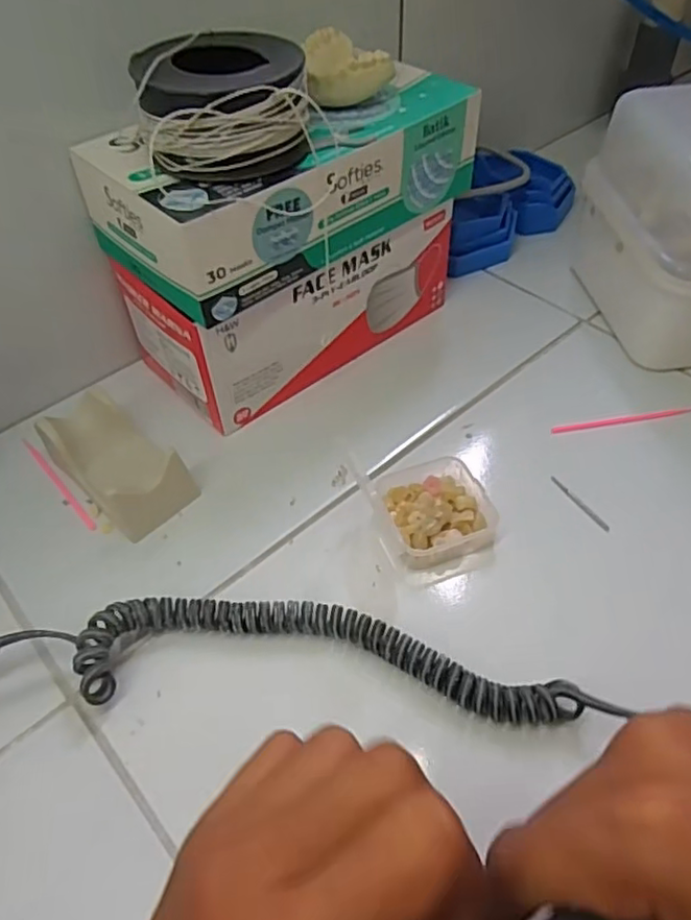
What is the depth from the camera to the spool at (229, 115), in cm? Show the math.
Opposite edges: (137, 106), (308, 106)
Real size parallel to the image plane ≈ 8.5 cm
Apparent size = 308 - 137 = 171 px
Focal length ≈ 660 px
Distance from the camera = focal length · real size / apparent size = 660 · 8.5 / 171 = 32.8 cm
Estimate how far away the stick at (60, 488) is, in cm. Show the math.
Opposite edges: (25, 443), (96, 530)
Real size parallel to the image plane ≈ 6.7 cm
Apparent size = √((96 - 25)² + (530 - 443)²) = 112 px
Distance from the camera = focal length · real size / apparent size = 660 · 6.7 / 112 = 39.5 cm
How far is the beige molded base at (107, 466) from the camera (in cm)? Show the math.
Opposite edges: (45, 417), (153, 532)
Real size parallel to the image plane ≈ 9.1 cm
Apparent size = √((153 - 45)² + (532 - 417)²) = 158 px
Distance from the camera = focal length · real size / apparent size = 660 · 9.1 / 158 = 38.0 cm
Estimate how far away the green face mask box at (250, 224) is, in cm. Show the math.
Opposite edges: (85, 206), (480, 110)
Real size parallel to the image plane ≈ 23.7 cm
Apparent size = √((480 - 85)² + (206 - 110)²) = 406 px
Distance from the camera = focal length · real size / apparent size = 660 · 23.7 / 406 = 38.5 cm
